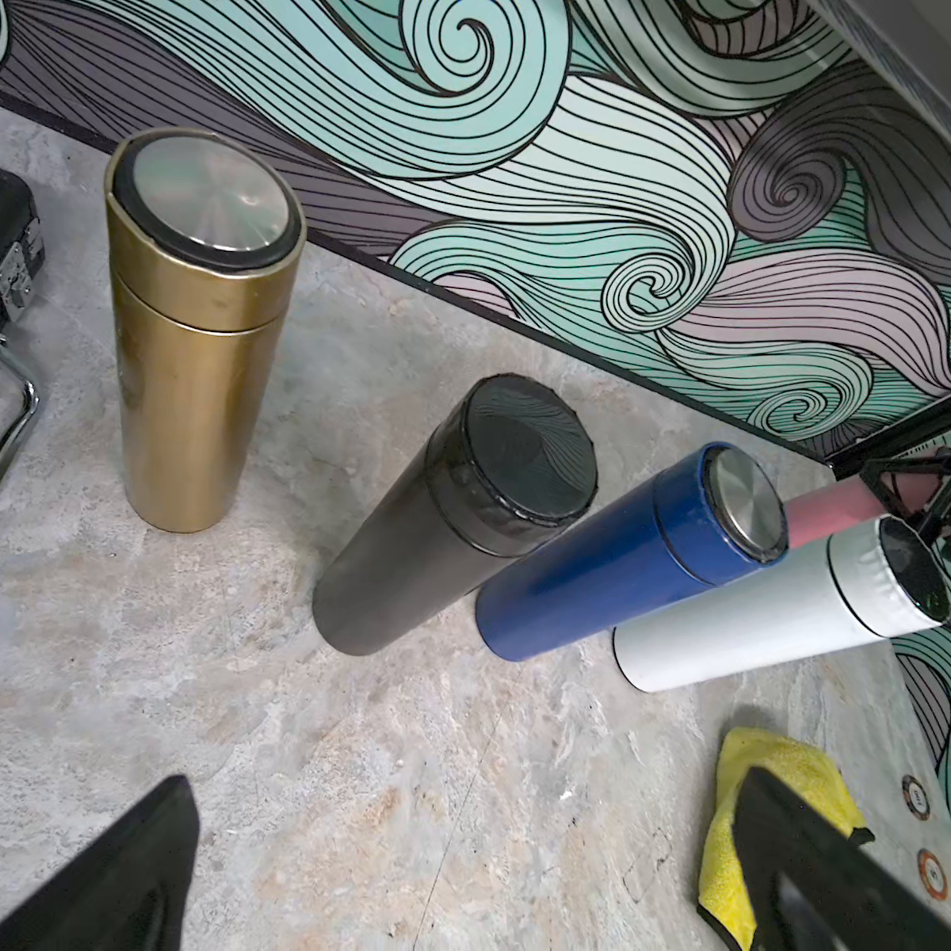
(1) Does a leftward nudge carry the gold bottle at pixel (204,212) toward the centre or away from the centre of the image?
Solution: Away from the centre.
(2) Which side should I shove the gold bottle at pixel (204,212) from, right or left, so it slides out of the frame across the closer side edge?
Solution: Right.
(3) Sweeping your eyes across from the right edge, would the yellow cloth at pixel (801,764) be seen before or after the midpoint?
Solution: Before.
